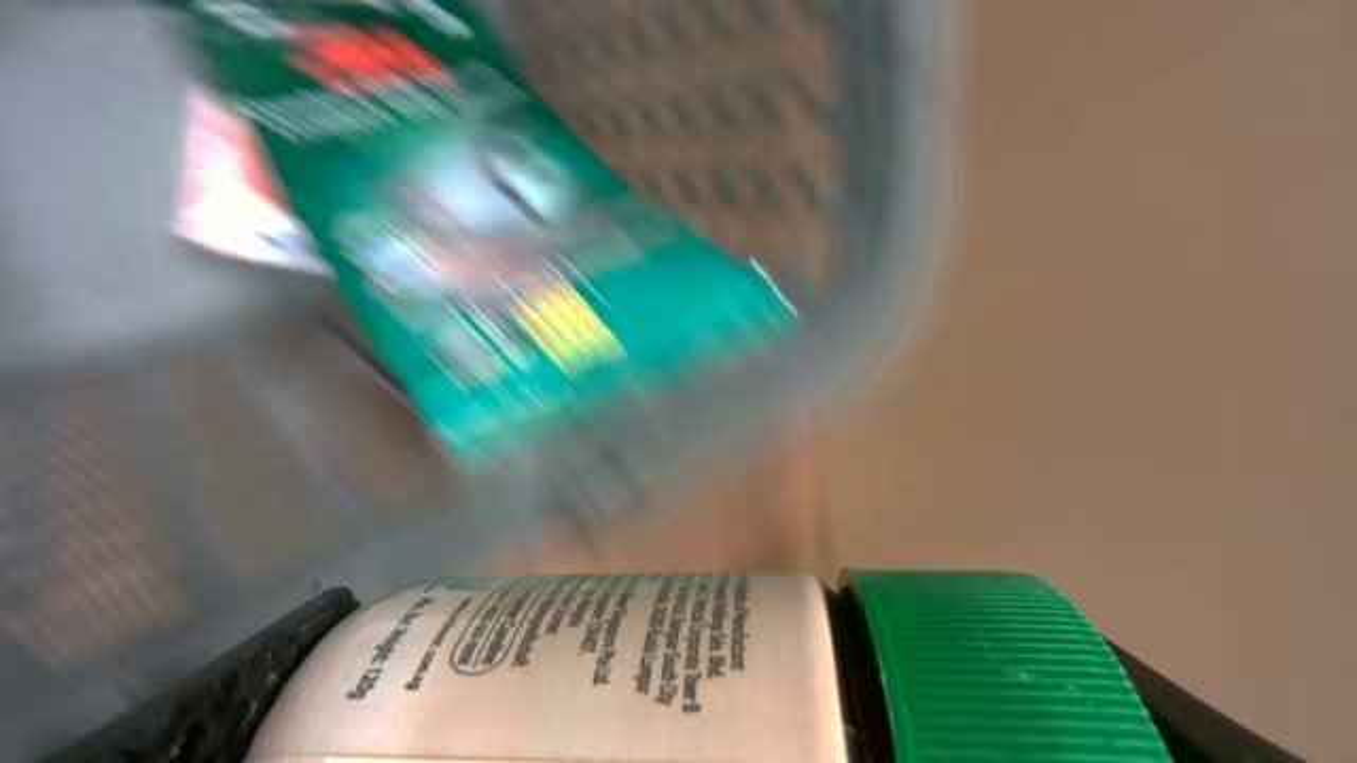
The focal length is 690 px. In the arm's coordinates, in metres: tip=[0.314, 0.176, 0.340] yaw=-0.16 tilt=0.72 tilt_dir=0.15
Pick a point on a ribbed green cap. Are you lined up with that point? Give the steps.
Ribbed green cap: pixel (1010, 675)
Spot straight below the gripper: (261, 317)
Offset right in the picture ≈ 0.006 m
Offset up in the picture ≈ 0.014 m, ignoring height (the point only appears below the landing spot because of the viewpoint)
Picture right, in the arm's axes = (cos(yaw), sin(yaw)) = (cos(-0.16), sin(-0.16)) = (0.987, -0.159)
Picture up, in the arm's axes = (-sin(yaw), cos(yaw)) = (0.159, 0.987)
Move = offset right · picture right + offset up · picture up = 0.006 · (0.987, -0.159) + 0.014 · (0.159, 0.987) = (0.008, 0.013) m
Target = tip + move = (0.314, 0.176) + (0.008, 0.013) = (0.322, 0.189) m
Distance to move = √(0.008² + 0.013²) = 0.015 m
Lined up (within 0.02 m)? 0.015 < 0.02, so yes
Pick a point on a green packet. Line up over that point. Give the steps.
Green packet: pixel (490, 255)
Spot straight below the gripper: (261, 317)
Offset right in the picture ≈ 0.055 m
Offset up in the picture ≈ 0.037 m
Picture right, in the arm's axes = (cos(yaw), sin(yaw)) = (cos(-0.16), sin(-0.16)) = (0.987, -0.159)
Picture up, in the arm's axes = (-sin(yaw), cos(yaw)) = (0.159, 0.987)
Move = offset right · picture right + offset up · picture up = 0.055 · (0.987, -0.159) + 0.037 · (0.159, 0.987) = (0.060, 0.028) m
Target = tip + move = (0.314, 0.176) + (0.060, 0.028) = (0.374, 0.204) m
Distance to move = √(0.060² + 0.028²) = 0.066 m
Lined up before the move (within 0.02 m)? 0.066 ≥ 0.02, so no
